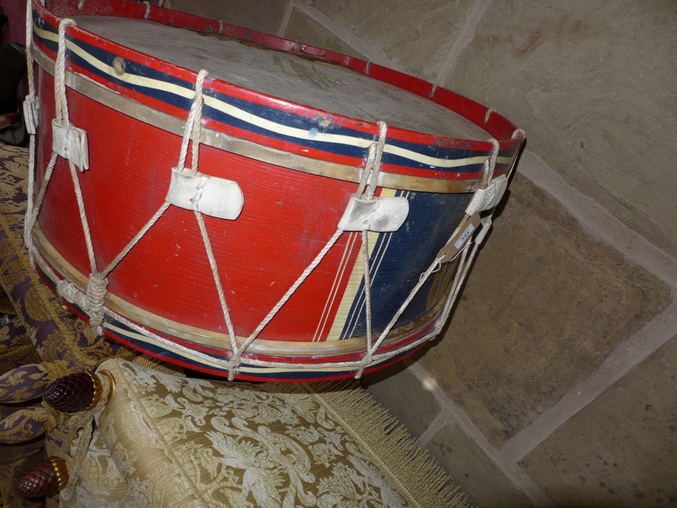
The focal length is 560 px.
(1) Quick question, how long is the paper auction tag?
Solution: 91 mm.
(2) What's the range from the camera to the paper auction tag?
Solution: Depth: 831 mm.
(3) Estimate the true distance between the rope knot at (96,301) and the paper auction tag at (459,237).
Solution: roughly 530 mm
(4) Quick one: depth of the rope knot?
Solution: Estimated at 782 mm.
